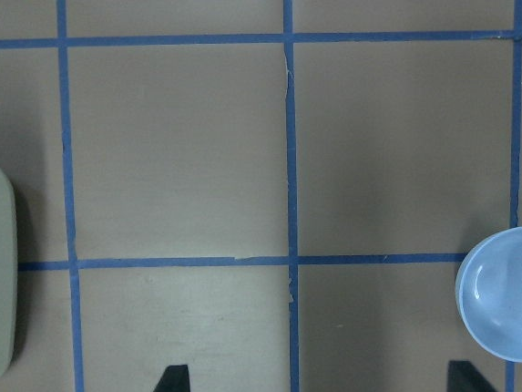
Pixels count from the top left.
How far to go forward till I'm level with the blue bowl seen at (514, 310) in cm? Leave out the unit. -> 28.9
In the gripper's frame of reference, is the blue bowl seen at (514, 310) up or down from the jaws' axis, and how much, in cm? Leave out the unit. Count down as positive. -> 7.1
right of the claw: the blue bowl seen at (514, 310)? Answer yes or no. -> yes
